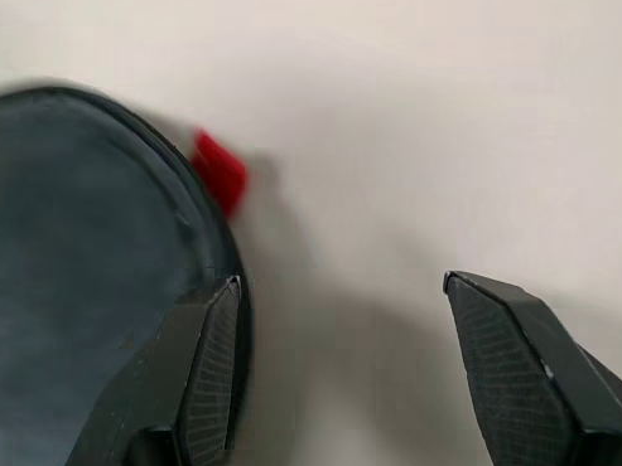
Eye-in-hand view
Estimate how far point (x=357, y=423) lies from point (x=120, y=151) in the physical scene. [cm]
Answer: 9.8 centimeters
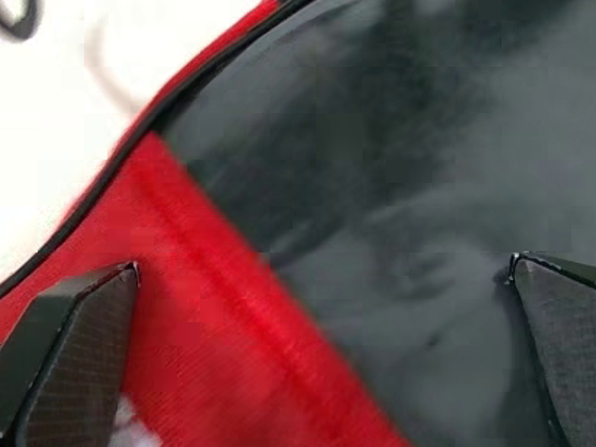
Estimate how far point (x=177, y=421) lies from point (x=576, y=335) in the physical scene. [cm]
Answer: 6.3 centimeters
